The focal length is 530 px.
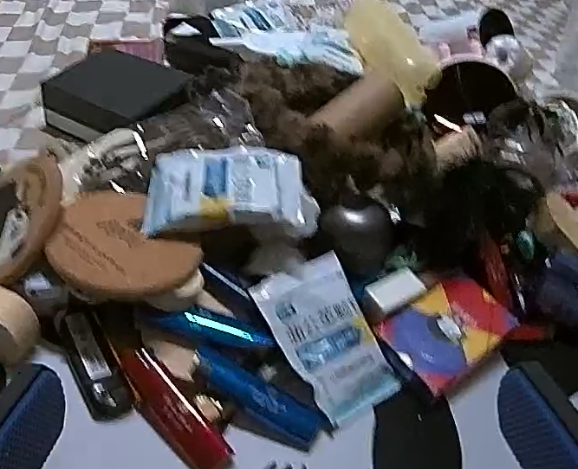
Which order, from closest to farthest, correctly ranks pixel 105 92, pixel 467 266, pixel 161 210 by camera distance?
pixel 161 210
pixel 467 266
pixel 105 92

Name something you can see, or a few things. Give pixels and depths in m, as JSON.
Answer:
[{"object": "red case", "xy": [178, 408], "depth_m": 0.276}, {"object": "white pouch", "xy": [330, 335], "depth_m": 0.319}]

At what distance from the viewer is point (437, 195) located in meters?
0.373

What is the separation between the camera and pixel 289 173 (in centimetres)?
33.8

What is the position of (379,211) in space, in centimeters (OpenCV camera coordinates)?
(6.2, -1.6, 36.4)

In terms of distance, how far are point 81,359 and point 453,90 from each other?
390mm

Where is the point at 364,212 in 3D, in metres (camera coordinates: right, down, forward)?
(0.051, -0.015, 0.361)

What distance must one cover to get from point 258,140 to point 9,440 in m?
0.295

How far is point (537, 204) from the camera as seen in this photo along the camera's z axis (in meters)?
0.395

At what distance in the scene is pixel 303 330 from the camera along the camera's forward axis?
1.034 feet

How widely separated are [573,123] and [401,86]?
18.6 cm

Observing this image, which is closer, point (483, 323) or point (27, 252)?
point (27, 252)

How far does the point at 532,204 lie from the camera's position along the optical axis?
1.288 ft

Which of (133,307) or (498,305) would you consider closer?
(133,307)

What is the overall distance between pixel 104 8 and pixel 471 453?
2.193 ft

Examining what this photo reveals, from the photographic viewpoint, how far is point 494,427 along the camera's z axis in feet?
1.005

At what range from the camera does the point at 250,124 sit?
0.364 meters

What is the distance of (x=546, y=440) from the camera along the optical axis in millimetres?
87
